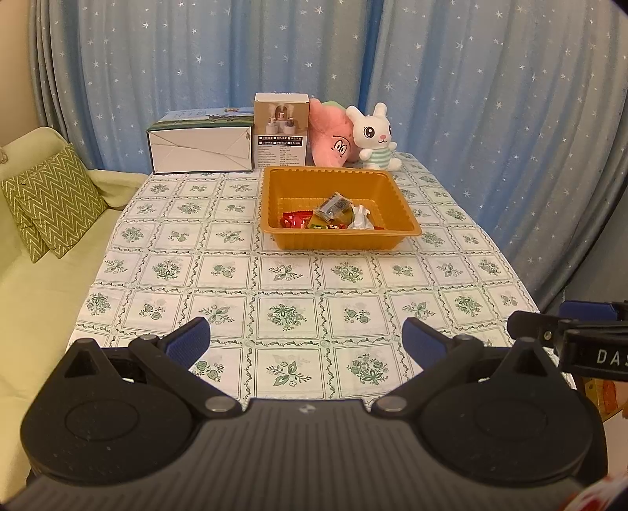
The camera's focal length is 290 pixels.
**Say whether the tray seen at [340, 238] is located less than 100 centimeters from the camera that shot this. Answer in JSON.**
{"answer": true}

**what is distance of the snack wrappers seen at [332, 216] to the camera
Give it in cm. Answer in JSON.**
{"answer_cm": 55.0}

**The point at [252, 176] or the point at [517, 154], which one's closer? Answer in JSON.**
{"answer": "point at [252, 176]"}

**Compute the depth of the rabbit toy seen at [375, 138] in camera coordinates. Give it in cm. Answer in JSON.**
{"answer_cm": 67.7}

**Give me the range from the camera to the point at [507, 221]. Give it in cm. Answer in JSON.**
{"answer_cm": 107.3}

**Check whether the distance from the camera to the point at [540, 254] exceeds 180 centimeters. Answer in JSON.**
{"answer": false}

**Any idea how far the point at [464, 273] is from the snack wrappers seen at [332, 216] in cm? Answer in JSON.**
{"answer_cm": 27.4}

